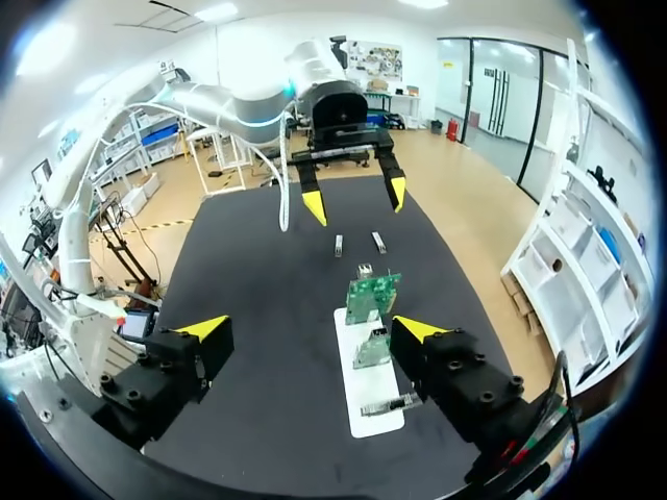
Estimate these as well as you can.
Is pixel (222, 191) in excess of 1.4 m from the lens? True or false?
True
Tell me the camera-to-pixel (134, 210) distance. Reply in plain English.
About 2.12 m.
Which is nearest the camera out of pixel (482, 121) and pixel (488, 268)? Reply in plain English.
The nearer one is pixel (488, 268).
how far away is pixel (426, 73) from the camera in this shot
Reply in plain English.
Depth: 3.23 m.
